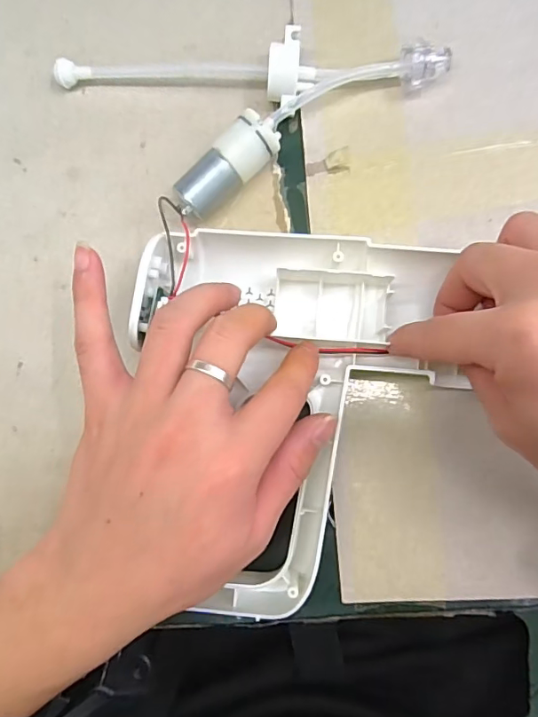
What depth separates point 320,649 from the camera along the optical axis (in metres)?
0.338

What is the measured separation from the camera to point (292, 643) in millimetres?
340

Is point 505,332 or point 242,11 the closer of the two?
point 505,332

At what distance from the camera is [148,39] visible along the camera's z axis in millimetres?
291

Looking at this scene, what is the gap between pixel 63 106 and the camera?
293 mm

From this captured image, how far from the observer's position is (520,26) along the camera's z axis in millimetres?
278

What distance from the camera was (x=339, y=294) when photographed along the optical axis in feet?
0.868

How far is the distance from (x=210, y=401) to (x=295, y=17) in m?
0.233

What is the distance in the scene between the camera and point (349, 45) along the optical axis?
0.282 meters

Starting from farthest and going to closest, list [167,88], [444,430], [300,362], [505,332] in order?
[167,88] > [444,430] > [300,362] > [505,332]

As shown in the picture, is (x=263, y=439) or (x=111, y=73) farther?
(x=111, y=73)

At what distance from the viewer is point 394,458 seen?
25.6 centimetres

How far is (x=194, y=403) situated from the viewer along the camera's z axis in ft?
0.613

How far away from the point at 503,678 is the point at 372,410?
10.21 inches

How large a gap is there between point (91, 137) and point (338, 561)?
0.898 ft

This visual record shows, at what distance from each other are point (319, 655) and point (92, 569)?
216mm

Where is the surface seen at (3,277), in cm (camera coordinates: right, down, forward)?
(-15.1, -4.6, 28.4)

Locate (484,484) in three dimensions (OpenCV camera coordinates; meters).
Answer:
(0.108, 0.064, 0.251)

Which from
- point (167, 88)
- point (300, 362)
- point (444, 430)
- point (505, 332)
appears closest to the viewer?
point (505, 332)

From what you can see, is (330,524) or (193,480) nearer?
(193,480)

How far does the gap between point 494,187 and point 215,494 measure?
0.219 m

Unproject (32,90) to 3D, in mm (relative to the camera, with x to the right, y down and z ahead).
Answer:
(-140, -158, 295)

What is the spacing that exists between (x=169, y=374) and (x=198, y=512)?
53mm
